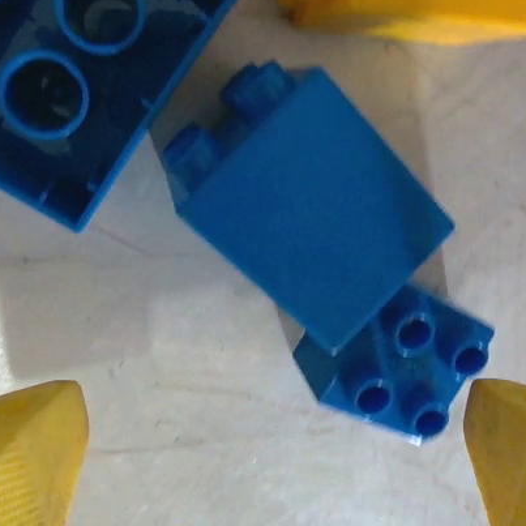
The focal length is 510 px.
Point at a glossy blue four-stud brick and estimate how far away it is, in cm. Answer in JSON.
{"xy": [398, 376], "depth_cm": 11.0}
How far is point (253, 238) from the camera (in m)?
0.081
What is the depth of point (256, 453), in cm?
12.9
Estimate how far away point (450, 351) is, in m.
0.107
